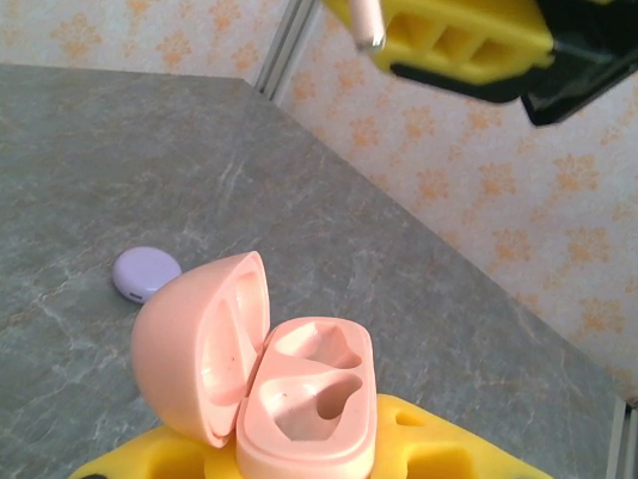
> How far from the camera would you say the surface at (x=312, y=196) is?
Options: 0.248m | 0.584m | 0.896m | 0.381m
0.584m
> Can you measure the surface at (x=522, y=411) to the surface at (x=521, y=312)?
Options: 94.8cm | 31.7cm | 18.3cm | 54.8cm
18.3cm
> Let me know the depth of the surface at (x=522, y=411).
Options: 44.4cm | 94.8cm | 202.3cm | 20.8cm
44.4cm
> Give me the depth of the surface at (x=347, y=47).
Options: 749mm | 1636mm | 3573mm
749mm
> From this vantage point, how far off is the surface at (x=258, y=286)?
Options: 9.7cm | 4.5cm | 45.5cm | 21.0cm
9.7cm
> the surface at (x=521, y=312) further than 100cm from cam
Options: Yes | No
No
